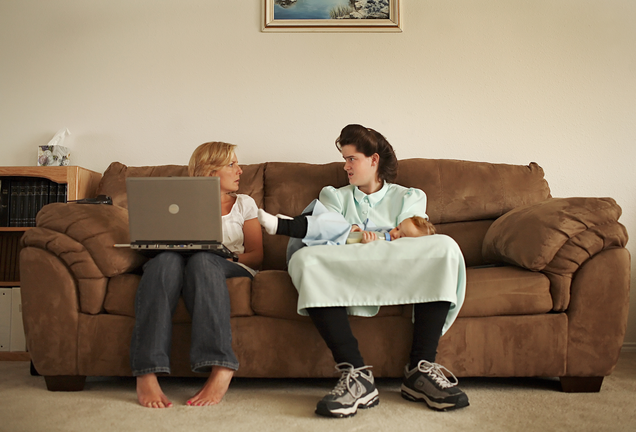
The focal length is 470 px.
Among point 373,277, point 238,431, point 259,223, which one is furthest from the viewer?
point 259,223

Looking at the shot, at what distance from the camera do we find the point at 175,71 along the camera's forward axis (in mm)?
2594

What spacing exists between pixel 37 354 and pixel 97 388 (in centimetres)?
23

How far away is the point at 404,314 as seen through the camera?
5.17ft

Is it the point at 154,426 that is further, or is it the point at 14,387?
the point at 14,387

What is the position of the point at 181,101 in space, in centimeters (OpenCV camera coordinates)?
(-74, -62, 258)

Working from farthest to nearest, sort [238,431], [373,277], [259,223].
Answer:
[259,223], [373,277], [238,431]

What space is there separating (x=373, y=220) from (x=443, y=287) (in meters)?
0.56

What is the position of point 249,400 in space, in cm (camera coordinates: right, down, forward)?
(-21, 57, 147)

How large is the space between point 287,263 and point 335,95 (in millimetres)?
1232

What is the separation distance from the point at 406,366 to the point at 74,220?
120cm

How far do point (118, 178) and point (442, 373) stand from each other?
5.45 feet

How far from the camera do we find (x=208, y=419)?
130 cm

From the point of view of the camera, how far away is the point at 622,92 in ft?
8.20

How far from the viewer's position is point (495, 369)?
1.55m

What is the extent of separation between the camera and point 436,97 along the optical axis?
256 centimetres

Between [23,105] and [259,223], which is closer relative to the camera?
[259,223]

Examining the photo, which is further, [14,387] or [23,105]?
[23,105]

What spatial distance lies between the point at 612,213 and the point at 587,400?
61 centimetres

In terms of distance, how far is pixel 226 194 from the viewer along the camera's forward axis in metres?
2.06

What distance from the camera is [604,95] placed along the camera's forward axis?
2.51m

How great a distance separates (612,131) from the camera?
249 cm

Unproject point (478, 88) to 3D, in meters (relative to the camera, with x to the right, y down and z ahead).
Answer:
(0.86, -0.68, 2.55)
